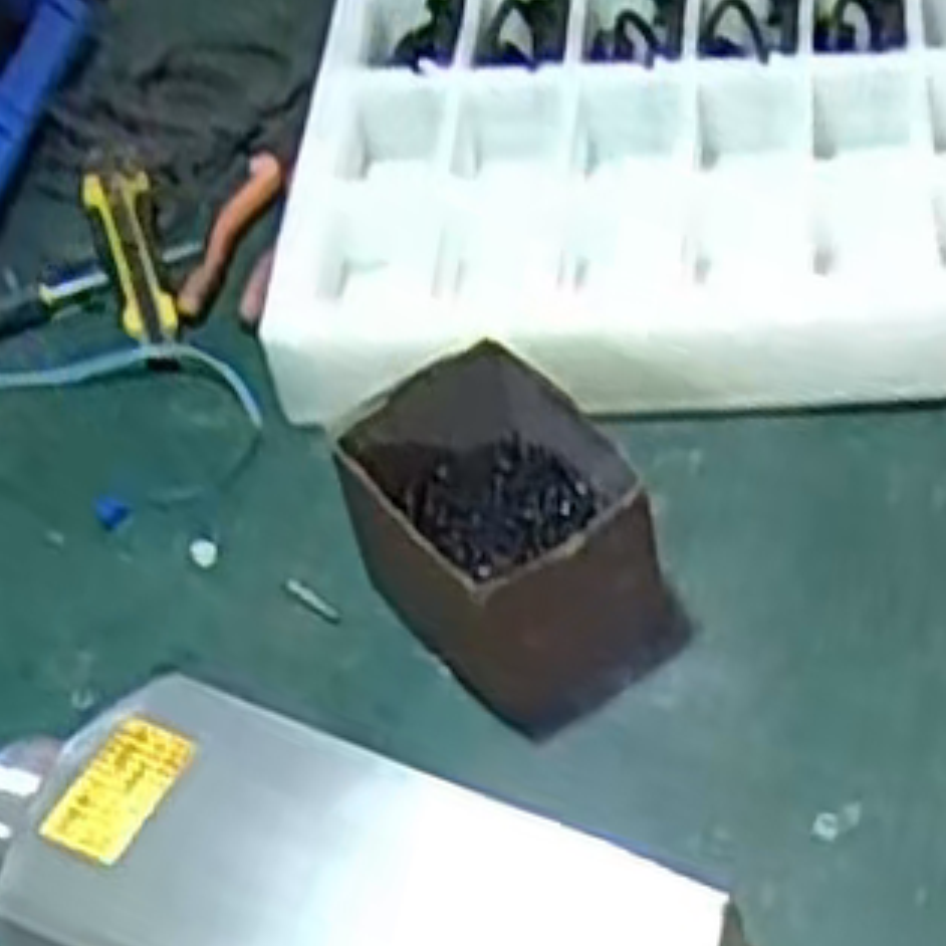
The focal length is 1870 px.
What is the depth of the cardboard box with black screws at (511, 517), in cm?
87.5
